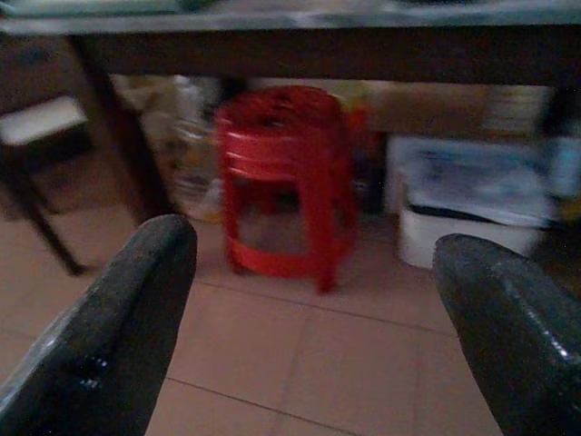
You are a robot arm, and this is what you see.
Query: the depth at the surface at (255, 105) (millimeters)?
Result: Approx. 860 millimeters.
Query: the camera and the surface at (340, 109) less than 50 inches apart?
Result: Yes.
